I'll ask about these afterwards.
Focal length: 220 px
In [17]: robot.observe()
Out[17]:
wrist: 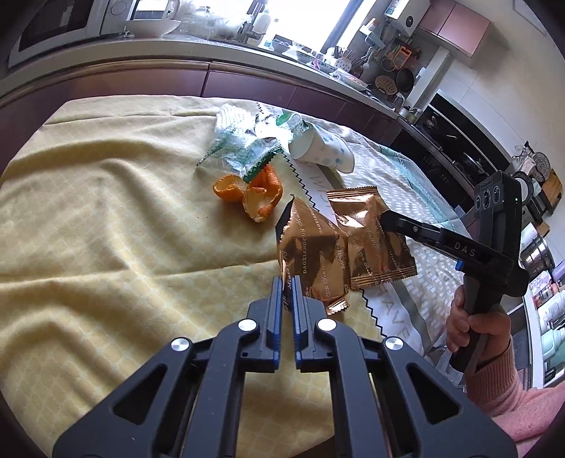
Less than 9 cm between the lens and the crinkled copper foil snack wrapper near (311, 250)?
No
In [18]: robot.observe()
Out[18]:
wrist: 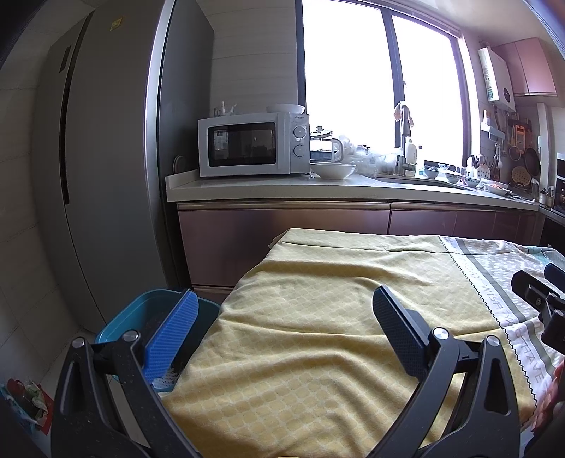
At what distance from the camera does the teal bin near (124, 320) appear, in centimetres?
27.4 cm
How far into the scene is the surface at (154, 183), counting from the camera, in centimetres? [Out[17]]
15.9 cm
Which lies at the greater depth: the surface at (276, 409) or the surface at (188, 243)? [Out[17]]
The surface at (188, 243)
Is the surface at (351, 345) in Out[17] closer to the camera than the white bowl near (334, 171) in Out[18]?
Yes
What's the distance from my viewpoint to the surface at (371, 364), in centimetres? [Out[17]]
6.4 cm
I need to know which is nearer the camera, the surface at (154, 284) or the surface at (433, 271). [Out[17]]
The surface at (154, 284)
